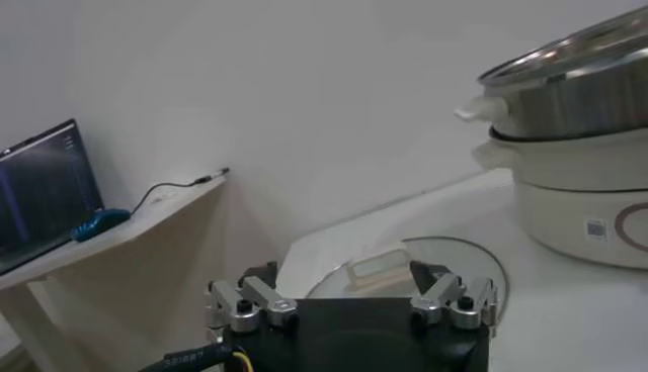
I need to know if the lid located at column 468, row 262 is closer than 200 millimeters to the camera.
no
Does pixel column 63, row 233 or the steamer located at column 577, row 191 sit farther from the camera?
pixel column 63, row 233
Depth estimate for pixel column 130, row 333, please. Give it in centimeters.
97.2
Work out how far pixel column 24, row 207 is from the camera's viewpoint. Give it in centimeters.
81.5
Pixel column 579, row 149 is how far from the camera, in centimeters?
30.2
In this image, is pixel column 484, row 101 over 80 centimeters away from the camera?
no
